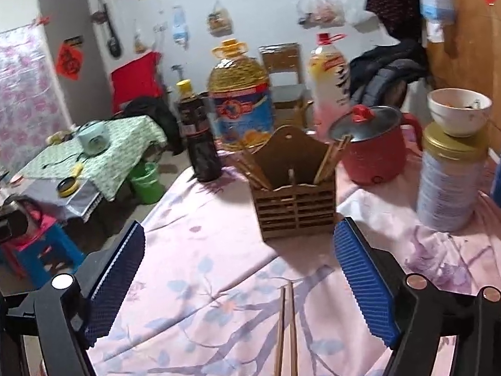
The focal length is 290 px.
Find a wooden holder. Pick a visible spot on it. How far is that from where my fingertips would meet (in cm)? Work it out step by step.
Where the fingertips would meet: at (242, 225), depth ≈ 12.9 cm
Wooden holder: at (303, 209), depth ≈ 48.5 cm
Ahead = object depth - fingertip depth = 48.5 - 12.9 = 35.6 cm
Right of the fingertips ≈ 10.8 cm
Down from the fingertips ≈ 7.3 cm
Total distance = sqrt(ahead^2 + right^2 + down^2) = sqrt(35.6^2 + 10.8^2 + 7.3^2) = 37.9 cm
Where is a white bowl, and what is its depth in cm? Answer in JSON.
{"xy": [462, 111], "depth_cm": 33.6}
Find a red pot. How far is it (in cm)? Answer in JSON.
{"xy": [375, 154], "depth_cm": 53.5}
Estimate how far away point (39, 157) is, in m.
2.001
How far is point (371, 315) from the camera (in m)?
0.079
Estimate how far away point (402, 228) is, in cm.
45.7
